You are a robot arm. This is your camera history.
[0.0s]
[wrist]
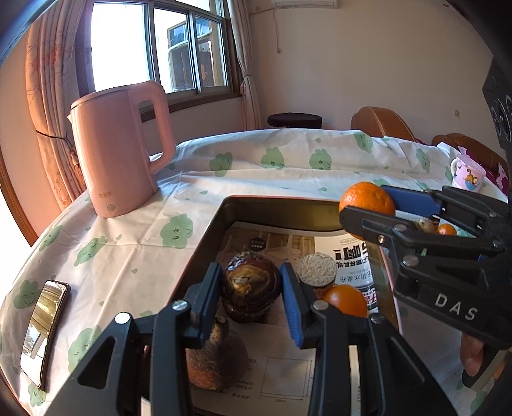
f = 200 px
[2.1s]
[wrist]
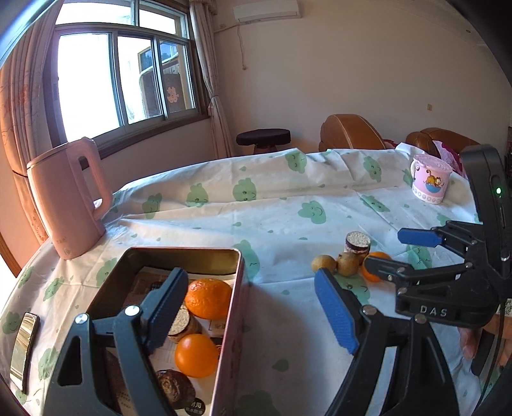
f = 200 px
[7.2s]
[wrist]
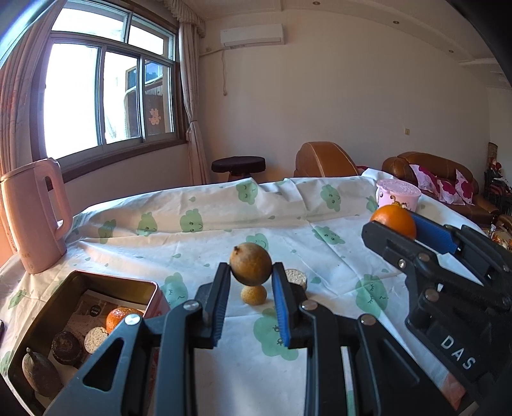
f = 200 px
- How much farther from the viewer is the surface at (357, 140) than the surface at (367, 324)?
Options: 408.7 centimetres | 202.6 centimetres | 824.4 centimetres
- 202.6 centimetres
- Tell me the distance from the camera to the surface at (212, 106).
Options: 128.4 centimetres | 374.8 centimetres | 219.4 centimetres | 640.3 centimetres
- 219.4 centimetres
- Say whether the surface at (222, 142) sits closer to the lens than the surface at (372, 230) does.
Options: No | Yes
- No
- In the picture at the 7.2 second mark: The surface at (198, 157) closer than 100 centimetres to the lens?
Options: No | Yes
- No
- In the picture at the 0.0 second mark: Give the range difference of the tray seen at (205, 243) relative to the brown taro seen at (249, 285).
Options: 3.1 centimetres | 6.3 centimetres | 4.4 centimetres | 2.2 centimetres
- 6.3 centimetres
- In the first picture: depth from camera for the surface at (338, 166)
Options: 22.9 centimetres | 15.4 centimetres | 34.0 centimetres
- 34.0 centimetres
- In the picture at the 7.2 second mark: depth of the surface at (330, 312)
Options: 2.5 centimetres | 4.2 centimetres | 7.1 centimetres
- 7.1 centimetres
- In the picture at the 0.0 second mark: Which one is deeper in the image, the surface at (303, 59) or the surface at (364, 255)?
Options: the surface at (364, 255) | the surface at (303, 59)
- the surface at (303, 59)
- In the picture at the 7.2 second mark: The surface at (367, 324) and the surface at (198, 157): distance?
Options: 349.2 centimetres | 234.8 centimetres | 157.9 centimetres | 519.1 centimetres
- 234.8 centimetres
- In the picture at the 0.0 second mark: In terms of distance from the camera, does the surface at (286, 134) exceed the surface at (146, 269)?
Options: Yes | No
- Yes
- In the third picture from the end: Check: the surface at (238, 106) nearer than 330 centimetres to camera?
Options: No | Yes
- Yes
